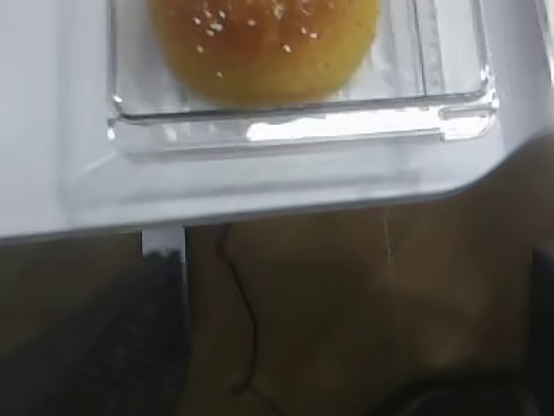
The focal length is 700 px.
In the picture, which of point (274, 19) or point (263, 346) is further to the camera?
point (263, 346)

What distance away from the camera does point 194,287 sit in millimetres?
1182

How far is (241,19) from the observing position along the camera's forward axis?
245 mm

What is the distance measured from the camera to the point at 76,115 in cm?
30.1

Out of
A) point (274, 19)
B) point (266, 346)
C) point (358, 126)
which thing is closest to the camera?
point (274, 19)

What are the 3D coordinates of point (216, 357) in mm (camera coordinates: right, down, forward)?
(-95, 238, 1160)

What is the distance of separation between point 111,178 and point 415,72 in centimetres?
13.5

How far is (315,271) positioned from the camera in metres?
1.171

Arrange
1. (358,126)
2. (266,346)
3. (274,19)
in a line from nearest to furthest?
(274,19) → (358,126) → (266,346)

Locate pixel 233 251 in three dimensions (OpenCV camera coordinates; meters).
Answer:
(-0.071, 0.072, 1.186)

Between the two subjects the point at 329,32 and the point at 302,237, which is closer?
the point at 329,32

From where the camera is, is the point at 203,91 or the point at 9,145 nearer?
the point at 203,91

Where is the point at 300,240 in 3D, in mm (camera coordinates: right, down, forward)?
(40, 54, 1182)

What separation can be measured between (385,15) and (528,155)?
8.7 centimetres

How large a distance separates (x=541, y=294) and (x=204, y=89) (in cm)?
17.3

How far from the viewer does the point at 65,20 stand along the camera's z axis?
12.14 inches

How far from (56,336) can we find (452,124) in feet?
0.751

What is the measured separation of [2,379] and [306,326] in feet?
3.581

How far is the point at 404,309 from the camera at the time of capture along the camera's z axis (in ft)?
3.775

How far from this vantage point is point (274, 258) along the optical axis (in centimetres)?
117.9

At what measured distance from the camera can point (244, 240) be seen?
1.188 meters

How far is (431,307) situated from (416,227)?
13.4 cm

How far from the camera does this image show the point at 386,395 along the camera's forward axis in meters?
1.128
